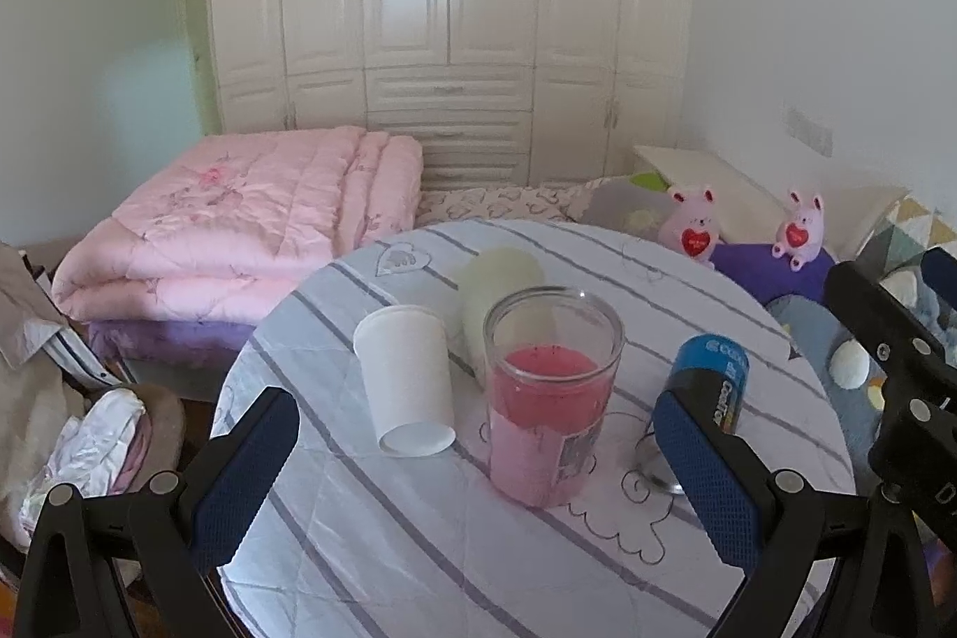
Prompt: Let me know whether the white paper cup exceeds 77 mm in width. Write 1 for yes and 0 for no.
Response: 0

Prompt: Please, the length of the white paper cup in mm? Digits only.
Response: 110

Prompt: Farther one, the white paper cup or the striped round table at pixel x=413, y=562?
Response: white paper cup

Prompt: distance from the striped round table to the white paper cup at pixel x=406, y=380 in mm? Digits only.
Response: 119

